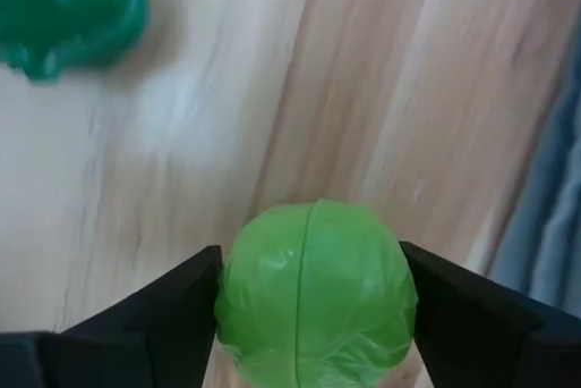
In this image, is the round green toy vegetable at pixel (318, 298) less than 80 mm from the tips of the fingers? (Y/N)
Y.

